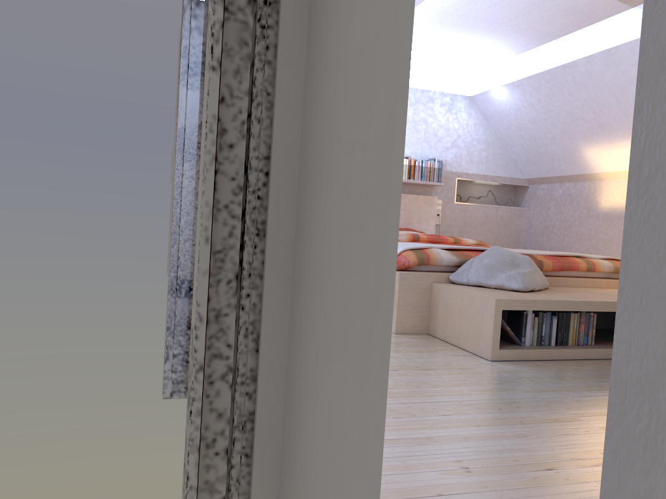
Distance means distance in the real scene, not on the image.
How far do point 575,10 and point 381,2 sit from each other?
175 inches

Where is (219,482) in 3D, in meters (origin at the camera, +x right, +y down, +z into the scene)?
(-0.21, 0.44, 1.08)

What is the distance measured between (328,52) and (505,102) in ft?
19.4

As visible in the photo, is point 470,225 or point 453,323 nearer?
point 453,323

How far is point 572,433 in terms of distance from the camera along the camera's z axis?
1841 millimetres

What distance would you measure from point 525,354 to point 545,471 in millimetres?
1374

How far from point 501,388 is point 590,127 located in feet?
13.6

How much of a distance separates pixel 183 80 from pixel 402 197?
188 inches

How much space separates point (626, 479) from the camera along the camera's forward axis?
76 centimetres

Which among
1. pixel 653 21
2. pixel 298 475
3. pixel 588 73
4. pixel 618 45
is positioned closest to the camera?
pixel 653 21

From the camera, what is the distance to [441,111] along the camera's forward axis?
21.9 ft

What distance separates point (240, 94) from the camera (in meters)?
1.04

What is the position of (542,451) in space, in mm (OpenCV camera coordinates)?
(604, 584, 1662)

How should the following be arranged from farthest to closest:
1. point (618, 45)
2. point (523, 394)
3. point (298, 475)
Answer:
point (618, 45) > point (523, 394) > point (298, 475)

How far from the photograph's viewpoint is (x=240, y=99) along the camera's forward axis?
3.42ft

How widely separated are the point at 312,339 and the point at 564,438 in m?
1.23

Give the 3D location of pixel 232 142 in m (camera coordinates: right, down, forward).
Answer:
(-0.18, -0.19, 1.04)

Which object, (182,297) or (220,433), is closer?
(220,433)

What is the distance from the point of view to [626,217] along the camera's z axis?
2.56 ft

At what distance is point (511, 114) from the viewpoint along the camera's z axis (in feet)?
21.0

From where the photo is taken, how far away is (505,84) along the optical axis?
20.2 feet

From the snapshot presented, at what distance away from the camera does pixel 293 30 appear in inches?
40.9
